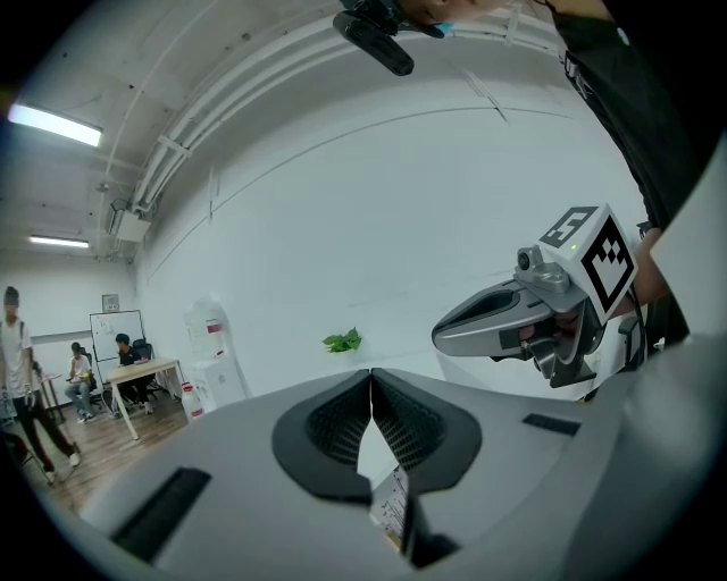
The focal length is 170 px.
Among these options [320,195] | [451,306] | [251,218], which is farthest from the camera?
[251,218]

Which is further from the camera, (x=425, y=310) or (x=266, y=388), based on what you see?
(x=266, y=388)

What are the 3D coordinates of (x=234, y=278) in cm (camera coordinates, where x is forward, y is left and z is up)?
(104.3, 91.6, 6.7)

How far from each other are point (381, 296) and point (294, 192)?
81.2 cm

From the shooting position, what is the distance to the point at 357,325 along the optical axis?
2.836ft

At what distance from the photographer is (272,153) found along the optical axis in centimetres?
97.0

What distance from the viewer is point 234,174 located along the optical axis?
1.054 meters

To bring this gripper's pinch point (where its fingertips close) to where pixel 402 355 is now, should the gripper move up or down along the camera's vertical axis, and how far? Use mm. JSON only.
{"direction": "down", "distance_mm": 287}

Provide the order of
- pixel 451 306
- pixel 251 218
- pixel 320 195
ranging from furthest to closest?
pixel 251 218 → pixel 320 195 → pixel 451 306

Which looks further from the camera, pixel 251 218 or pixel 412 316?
pixel 251 218

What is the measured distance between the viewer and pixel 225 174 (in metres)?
1.081

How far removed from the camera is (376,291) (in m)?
0.840

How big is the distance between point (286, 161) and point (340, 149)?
38.3 cm

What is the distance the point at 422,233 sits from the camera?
787 mm

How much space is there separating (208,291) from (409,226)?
1.564 m

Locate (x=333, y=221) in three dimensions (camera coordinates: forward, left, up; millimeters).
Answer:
(879, 167, 356)

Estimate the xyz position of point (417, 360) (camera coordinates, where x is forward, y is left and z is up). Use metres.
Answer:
(0.796, -0.262, -0.359)

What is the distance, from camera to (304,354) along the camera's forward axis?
0.932 metres

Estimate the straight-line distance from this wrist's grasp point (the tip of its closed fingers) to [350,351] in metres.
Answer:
0.754

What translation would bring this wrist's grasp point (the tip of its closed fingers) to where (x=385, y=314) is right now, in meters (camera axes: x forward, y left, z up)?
(0.723, -0.096, -0.079)

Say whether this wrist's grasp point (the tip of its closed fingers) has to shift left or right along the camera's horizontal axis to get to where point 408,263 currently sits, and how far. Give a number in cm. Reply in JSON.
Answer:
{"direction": "right", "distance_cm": 20.2}

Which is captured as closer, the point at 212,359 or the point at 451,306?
the point at 451,306

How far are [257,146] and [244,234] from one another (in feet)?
2.490

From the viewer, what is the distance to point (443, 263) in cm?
76.9

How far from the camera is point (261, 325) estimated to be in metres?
0.995

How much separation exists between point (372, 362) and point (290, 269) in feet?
2.249

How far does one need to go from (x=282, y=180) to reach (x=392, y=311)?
1.060m
